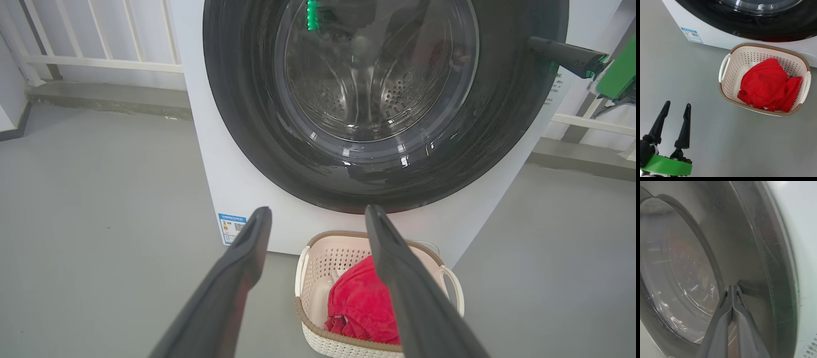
How far back from the lens is the door near (238, 99)?
A. 220 mm B. 391 mm
B

How far is the spot at (531, 48) from the door near (238, 99)?
A. 420 mm B. 754 mm
A

Depth to the spot at (531, 48), please.
A. 300 mm B. 607 mm
A

Distance between the spot at (446, 265) and the spot at (255, 164) please
A. 538 mm B. 1153 mm
A

Tell me the distance from the viewpoint to the spot at (314, 38).
A. 258 mm B. 392 mm C. 594 mm
B

